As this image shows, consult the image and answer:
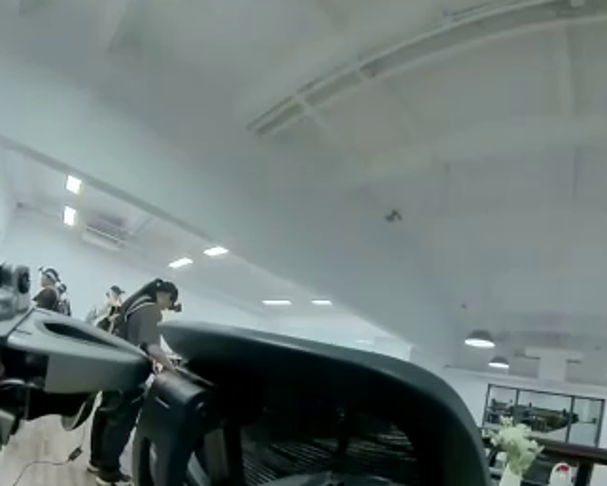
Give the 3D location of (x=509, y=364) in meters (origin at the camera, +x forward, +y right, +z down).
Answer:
(4.641, 4.281, 2.255)

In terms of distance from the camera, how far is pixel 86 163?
2.44 m

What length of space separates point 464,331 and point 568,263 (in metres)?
2.85

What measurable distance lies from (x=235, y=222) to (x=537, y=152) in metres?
3.06

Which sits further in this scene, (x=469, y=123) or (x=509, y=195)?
(x=509, y=195)

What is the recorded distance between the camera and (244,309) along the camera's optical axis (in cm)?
652.3

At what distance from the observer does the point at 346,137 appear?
2.98m

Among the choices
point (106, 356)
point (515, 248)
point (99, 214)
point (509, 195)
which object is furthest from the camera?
point (99, 214)

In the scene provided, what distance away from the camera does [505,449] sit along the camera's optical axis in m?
0.63

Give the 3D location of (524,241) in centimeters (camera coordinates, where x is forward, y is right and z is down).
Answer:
(312.7, 278.4, -18.8)

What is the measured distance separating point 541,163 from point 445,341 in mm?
4027

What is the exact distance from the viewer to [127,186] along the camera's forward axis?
8.542ft

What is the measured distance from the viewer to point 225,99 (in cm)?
280.4

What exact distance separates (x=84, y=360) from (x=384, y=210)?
3796mm

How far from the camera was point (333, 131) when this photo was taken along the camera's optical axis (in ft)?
9.49

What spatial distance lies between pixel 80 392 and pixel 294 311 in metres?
6.02

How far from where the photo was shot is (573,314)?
362.0cm

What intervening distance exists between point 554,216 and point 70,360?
12.917 feet

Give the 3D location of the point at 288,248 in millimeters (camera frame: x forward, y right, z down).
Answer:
(3384, -176, 61)

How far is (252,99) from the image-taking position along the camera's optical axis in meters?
2.73

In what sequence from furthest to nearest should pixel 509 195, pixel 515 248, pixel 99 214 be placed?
pixel 99 214
pixel 515 248
pixel 509 195

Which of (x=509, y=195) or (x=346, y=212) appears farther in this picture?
(x=346, y=212)

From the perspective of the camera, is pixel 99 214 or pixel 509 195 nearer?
pixel 509 195
